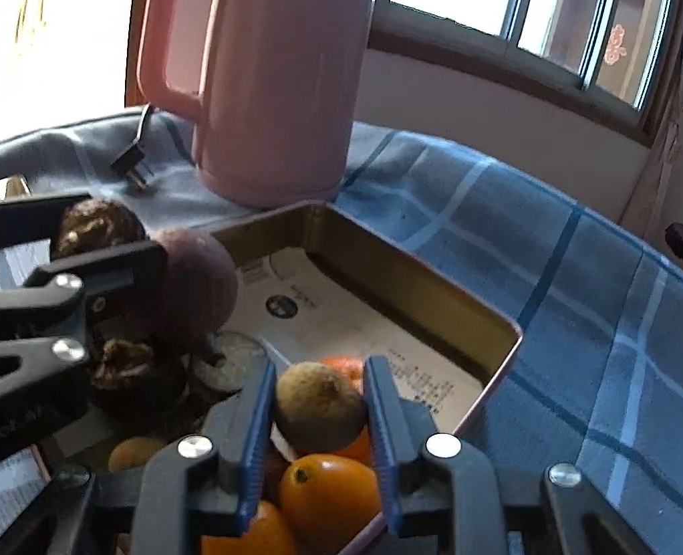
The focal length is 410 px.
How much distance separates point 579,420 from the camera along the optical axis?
8.21 inches

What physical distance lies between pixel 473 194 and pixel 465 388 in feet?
0.67

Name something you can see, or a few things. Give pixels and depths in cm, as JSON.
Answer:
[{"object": "small round brown-green fruit", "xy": [321, 406], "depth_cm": 10.2}, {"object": "purple fruit", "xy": [201, 285], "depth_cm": 14.9}]

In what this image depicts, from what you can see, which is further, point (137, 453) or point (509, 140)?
point (509, 140)

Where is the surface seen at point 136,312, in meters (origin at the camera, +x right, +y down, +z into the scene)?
(-0.078, 0.014, 0.141)

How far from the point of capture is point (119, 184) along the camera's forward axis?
298 millimetres

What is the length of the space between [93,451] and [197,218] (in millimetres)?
187

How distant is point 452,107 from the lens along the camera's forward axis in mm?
1197

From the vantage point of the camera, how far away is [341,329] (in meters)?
0.23

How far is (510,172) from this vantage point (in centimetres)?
36.6

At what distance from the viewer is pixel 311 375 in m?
0.11

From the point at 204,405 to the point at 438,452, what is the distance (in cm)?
10.2

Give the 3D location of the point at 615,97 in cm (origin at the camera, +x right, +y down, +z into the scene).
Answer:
(134.5, -84.6, 151.4)

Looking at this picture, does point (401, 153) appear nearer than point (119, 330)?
No

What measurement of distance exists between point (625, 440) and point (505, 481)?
0.650 ft

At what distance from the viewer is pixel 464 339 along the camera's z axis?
0.22 m

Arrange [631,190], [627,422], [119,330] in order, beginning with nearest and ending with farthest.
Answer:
[119,330] → [627,422] → [631,190]

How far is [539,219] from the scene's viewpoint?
33.3 centimetres
